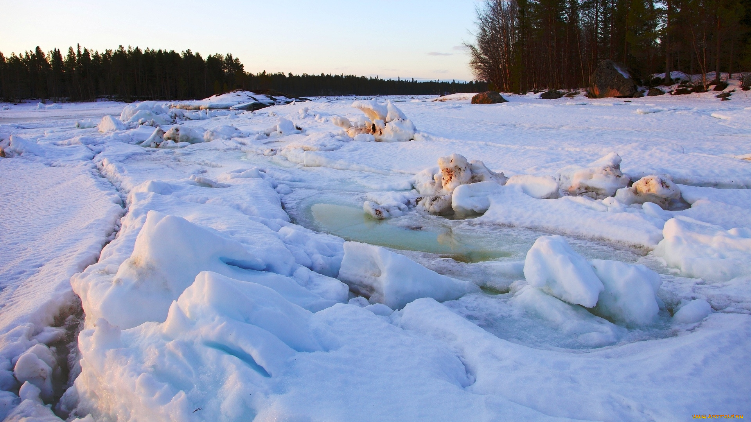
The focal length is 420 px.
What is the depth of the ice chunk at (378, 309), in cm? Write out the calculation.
Edges: (363, 307), (393, 310)
Physical size ≈ 24.0 cm
Size in the image = √((393 − 363)² + (310 − 307)²) = 30 px
Depth = focal length × physical size / size in the image = 420 × 24.0 / 30 = 336.0 cm
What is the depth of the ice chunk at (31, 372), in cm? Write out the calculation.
Edges: (15, 364), (53, 391)
Physical size ≈ 28.5 cm
Size in the image = √((53 − 15)² + (391 − 364)²) = 47 px
Depth = focal length × physical size / size in the image = 420 × 28.5 / 47 = 254.7 cm
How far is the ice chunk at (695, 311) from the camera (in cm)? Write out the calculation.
Edges: (675, 322), (707, 302)
Physical size ≈ 29.3 cm
Size in the image = √((707 − 675)² + (322 − 302)²) = 38 px
Depth = focal length × physical size / size in the image = 420 × 29.3 / 38 = 323.8 cm
